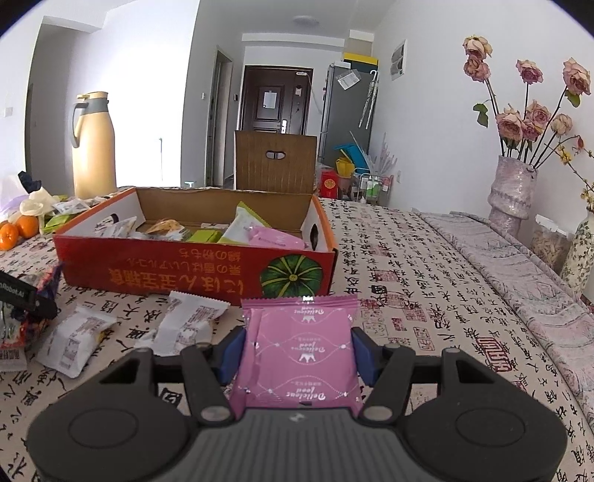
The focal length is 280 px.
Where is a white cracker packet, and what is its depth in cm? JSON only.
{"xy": [73, 340], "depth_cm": 17.4}
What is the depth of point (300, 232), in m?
0.480
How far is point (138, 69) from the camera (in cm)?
203.9
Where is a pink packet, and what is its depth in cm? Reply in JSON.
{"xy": [263, 236], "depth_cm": 30.9}
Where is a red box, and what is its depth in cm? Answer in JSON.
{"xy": [229, 273], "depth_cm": 25.8}
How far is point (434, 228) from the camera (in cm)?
63.0
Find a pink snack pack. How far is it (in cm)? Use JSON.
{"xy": [297, 360], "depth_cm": 12.3}
